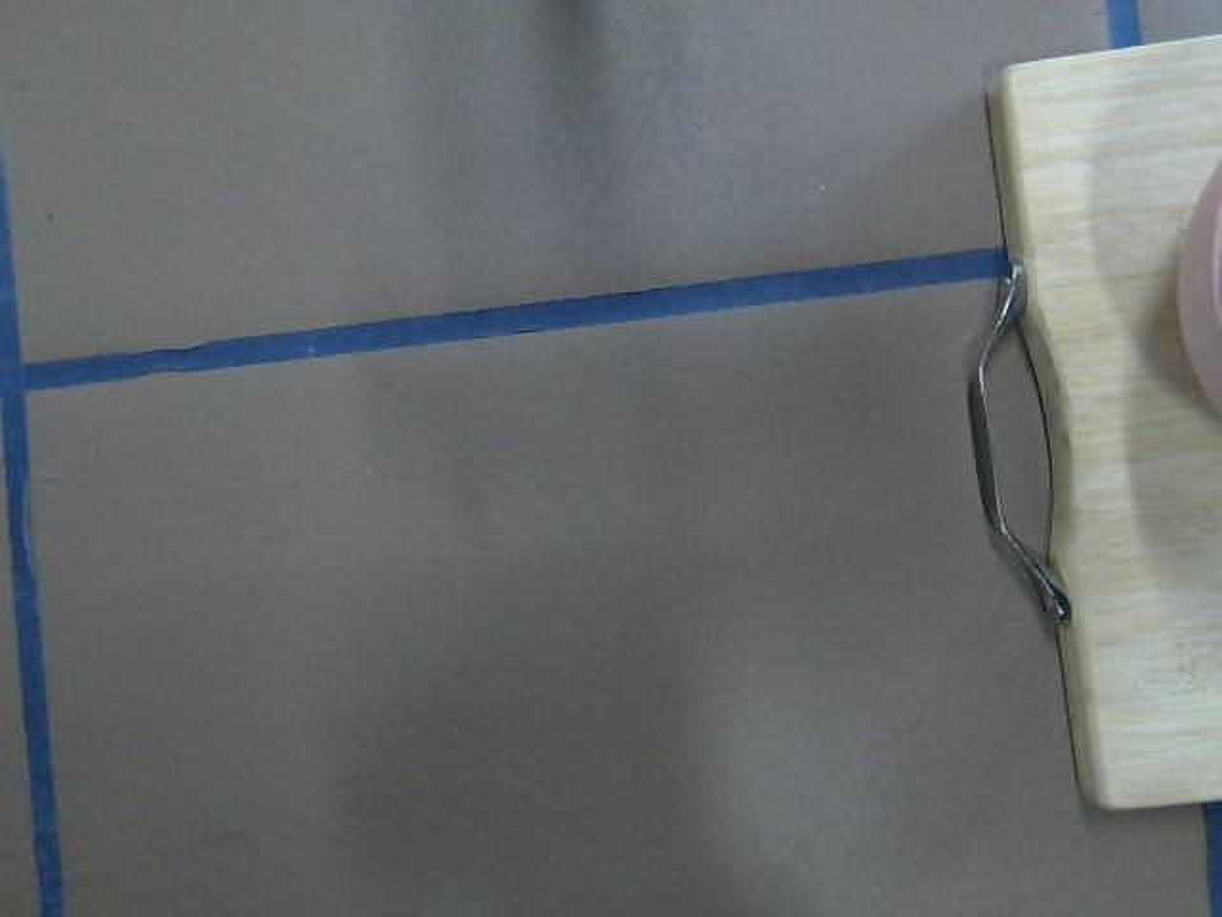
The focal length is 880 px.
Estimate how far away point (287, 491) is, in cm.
31.4
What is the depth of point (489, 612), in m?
0.31
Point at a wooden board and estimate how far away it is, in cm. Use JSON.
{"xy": [1104, 138], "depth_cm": 28.1}
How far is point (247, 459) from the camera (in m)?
0.32
